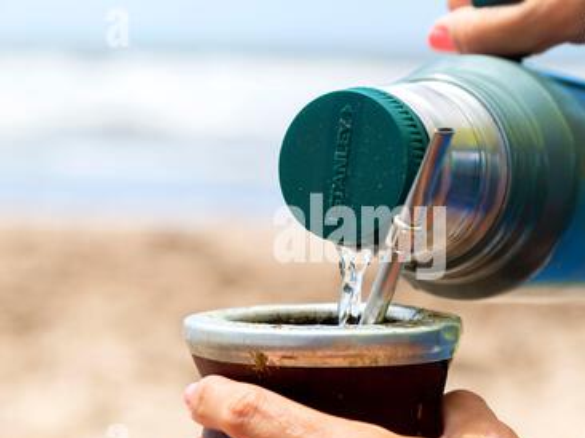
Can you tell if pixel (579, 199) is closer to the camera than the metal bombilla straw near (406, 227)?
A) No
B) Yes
A
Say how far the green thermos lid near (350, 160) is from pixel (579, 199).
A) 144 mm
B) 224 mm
A
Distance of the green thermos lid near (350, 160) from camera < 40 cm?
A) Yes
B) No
B
